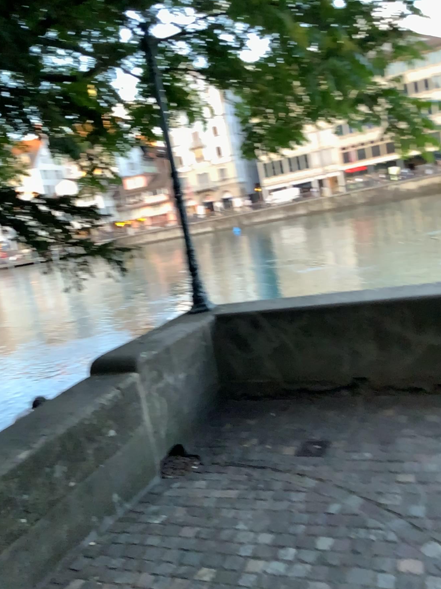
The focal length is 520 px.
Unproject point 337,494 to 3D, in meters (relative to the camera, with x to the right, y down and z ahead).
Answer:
(0.63, 1.07, 2.83)

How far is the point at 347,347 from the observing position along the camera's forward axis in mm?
4045

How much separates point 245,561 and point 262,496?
1.87 ft

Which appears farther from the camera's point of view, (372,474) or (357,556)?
(372,474)

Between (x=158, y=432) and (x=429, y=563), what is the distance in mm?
1917

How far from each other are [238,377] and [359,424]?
1.25 meters

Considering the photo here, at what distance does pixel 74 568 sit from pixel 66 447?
1.89 feet

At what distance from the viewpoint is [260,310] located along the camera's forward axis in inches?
172

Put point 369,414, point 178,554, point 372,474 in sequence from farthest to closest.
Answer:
point 369,414 > point 372,474 > point 178,554

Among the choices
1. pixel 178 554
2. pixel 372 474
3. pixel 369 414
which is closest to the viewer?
pixel 178 554

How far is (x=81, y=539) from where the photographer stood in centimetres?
279

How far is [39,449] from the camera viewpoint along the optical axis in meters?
2.60

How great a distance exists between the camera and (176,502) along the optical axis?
3.12 meters

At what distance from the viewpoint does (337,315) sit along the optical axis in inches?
159

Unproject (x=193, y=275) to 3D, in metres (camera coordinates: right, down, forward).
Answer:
(-0.24, -0.17, 4.73)

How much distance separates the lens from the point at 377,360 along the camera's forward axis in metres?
3.97

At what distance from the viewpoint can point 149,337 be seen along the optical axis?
393 centimetres

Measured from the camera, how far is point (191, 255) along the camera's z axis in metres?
4.70

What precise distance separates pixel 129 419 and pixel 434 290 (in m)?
2.30

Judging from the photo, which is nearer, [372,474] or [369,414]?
[372,474]

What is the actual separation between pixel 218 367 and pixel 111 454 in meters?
1.61

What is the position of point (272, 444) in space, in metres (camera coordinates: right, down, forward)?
(0.36, 1.03, 3.61)
